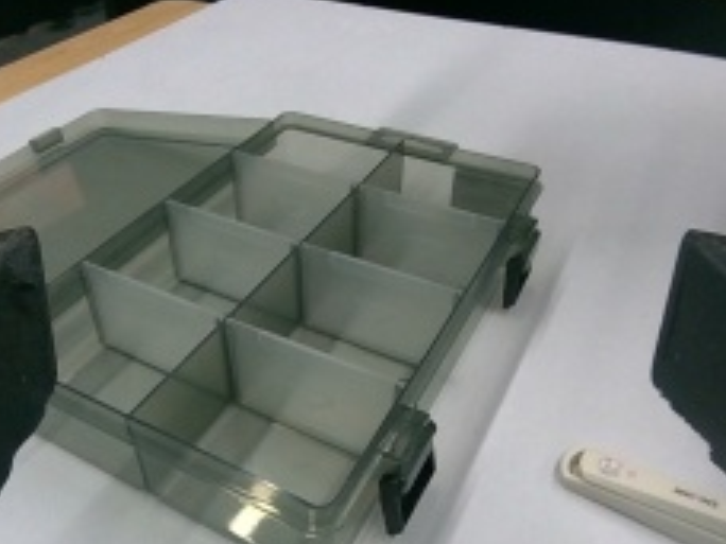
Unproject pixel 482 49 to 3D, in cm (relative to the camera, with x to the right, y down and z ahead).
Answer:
(9.3, -17.6, 55.7)

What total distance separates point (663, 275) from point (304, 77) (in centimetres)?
28.8

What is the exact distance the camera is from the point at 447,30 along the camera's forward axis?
1.952 feet

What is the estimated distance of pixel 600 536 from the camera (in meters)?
0.211

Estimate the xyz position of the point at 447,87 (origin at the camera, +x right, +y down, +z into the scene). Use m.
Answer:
(0.057, -0.128, 0.490)

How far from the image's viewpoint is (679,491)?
0.211 metres

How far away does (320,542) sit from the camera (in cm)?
17.8

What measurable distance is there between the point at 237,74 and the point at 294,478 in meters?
0.359

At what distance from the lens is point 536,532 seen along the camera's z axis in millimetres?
211

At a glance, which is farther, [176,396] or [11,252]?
[176,396]

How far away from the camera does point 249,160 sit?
30.9cm

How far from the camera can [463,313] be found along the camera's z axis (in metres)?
0.234

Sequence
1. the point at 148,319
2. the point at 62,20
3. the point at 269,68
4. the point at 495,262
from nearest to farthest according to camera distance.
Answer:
the point at 148,319
the point at 495,262
the point at 269,68
the point at 62,20

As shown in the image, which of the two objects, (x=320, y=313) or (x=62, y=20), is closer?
(x=320, y=313)

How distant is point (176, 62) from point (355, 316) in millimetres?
340

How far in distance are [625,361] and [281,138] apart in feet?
0.599

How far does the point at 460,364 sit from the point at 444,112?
0.234 meters

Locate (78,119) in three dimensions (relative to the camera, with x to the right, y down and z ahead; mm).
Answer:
(-174, -93, 408)

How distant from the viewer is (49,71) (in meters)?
0.532

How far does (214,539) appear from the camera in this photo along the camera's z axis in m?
0.202

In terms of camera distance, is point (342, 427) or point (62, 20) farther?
point (62, 20)

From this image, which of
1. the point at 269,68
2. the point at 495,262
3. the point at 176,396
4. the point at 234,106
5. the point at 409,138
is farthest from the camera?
the point at 269,68

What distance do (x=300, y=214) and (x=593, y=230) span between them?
0.473ft
